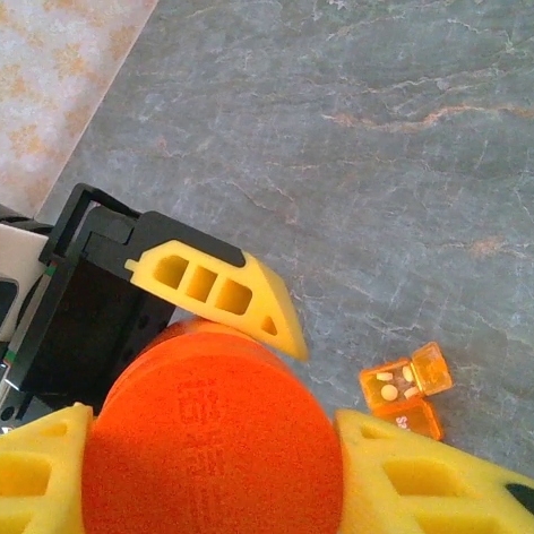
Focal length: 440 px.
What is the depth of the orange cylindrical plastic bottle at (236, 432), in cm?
7.8
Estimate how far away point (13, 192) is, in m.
0.733
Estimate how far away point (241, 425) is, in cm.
7.9
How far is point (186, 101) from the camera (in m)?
0.535
